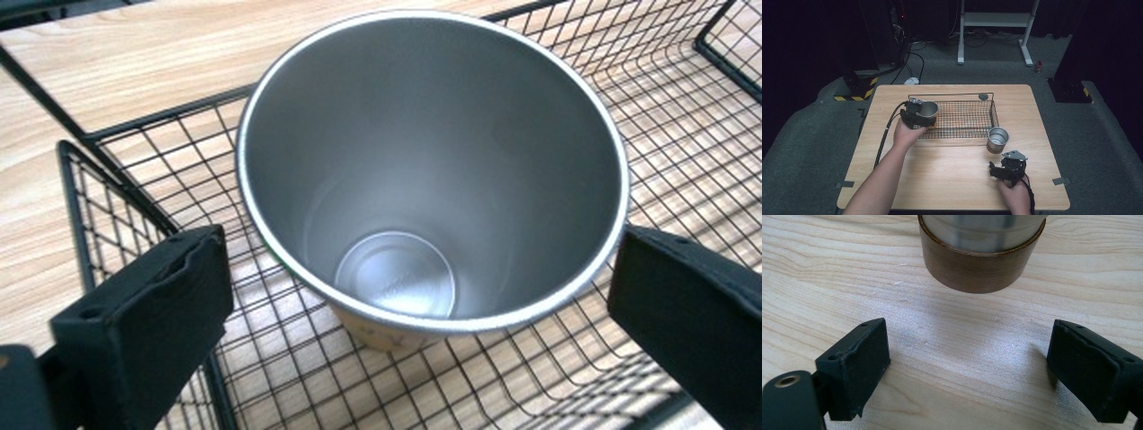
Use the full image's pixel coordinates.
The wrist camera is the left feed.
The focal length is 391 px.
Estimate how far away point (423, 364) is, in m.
0.171
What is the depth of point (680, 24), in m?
0.287
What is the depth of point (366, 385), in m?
0.166
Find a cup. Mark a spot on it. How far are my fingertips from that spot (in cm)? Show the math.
Where the fingertips would meet: at (416, 237), depth ≈ 11.2 cm
Cup: at (432, 161), depth ≈ 14.1 cm
Forward = object depth - fingertip depth = 14.1 - 11.2 = 2.9 cm
Right of the fingertips ≈ 0.8 cm
Down from the fingertips ≈ -2.6 cm
Straight-line distance = √(forward² + right² + down²) = √(2.9² + 0.8² + (-2.6)²) = 4.0 cm
